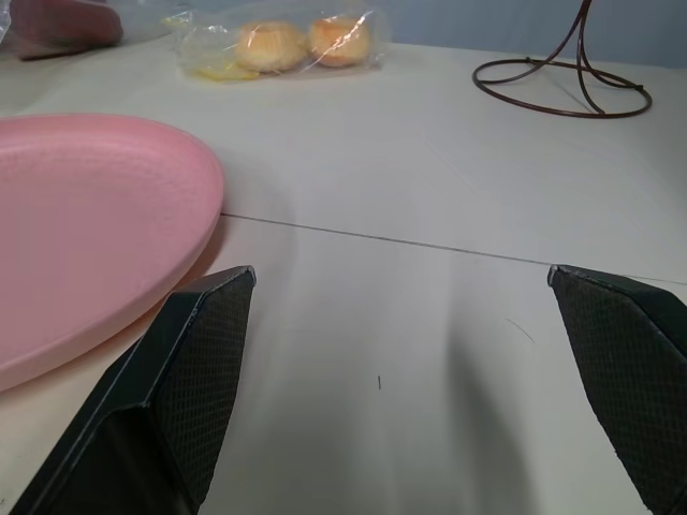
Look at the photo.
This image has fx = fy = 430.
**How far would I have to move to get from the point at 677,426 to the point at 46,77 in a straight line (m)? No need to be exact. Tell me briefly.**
Measured point to point, the point at 677,426 and the point at 46,77 are 0.49 m apart.

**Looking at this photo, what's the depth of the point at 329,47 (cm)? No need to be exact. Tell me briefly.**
Relative to the camera, the point at 329,47 sits at a depth of 39 cm.

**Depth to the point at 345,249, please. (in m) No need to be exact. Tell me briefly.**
The depth of the point at 345,249 is 0.21 m.

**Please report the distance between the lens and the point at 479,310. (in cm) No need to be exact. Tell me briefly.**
The range from the camera to the point at 479,310 is 18 cm.

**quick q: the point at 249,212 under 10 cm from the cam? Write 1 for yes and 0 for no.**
0

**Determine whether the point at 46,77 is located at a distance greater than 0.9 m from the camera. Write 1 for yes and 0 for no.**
0

